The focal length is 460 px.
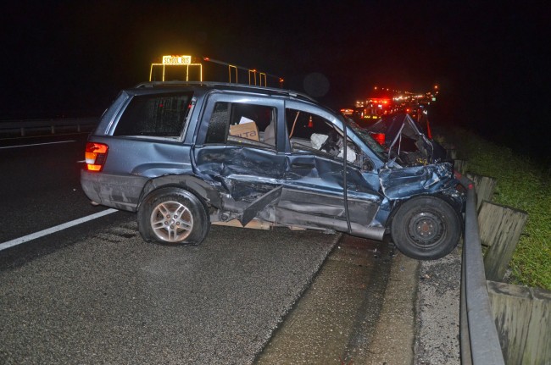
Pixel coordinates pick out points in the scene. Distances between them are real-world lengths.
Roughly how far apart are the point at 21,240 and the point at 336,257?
379 centimetres

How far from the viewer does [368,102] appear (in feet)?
101

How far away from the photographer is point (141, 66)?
57.0 meters

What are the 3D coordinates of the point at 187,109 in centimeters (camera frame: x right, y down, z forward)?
(-105, -87, 556)

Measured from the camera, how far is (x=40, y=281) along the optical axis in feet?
14.7

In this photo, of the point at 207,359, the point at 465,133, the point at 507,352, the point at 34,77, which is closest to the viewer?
the point at 507,352

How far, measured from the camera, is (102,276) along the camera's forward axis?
4.68 metres

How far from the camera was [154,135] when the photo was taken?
562 cm

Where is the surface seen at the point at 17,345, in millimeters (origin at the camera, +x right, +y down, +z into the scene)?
(-1885, 1189, 3395)

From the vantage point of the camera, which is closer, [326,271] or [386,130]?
[326,271]

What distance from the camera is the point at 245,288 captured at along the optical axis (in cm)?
454

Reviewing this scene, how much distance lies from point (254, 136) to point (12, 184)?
5308 mm

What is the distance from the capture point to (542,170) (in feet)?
34.9

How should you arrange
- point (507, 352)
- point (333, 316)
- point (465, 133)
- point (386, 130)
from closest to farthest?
point (507, 352)
point (333, 316)
point (386, 130)
point (465, 133)

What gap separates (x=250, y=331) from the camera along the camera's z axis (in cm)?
373

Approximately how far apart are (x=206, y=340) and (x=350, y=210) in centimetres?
242

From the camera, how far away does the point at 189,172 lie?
546 cm

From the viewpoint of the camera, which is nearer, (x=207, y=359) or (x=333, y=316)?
(x=207, y=359)

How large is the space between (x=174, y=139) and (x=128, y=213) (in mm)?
2165

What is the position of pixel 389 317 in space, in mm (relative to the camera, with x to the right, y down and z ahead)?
(1007, 1191, 4105)

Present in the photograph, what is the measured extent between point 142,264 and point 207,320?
1.47m

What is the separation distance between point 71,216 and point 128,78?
51324 mm
